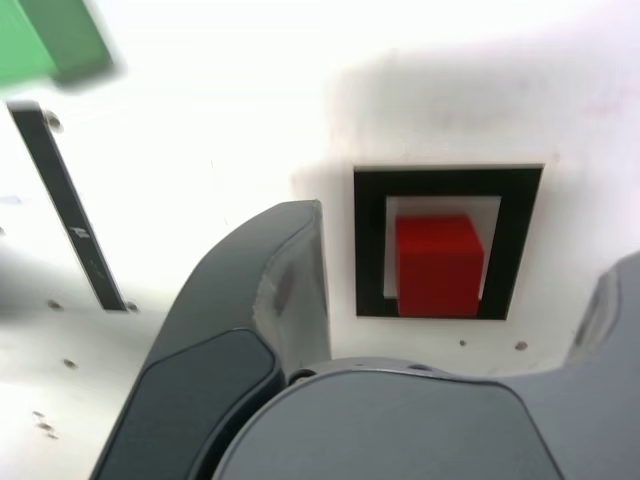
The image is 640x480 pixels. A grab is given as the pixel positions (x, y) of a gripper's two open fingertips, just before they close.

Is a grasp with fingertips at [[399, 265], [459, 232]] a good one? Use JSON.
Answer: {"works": false, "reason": "too_narrow"}

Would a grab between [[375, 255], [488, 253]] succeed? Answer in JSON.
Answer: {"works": true}

